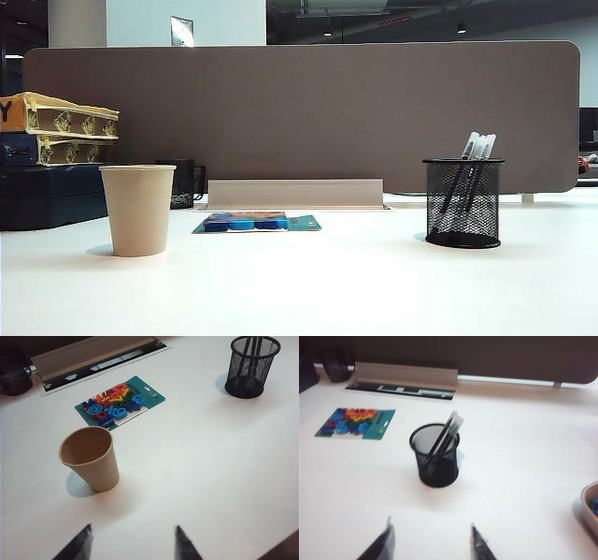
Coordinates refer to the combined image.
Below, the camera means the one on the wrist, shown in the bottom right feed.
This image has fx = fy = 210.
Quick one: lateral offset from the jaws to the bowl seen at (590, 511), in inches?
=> Approximately 8.6 inches right.
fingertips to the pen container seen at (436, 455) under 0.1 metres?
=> No
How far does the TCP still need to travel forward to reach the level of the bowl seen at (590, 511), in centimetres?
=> It's 16.9 centimetres.
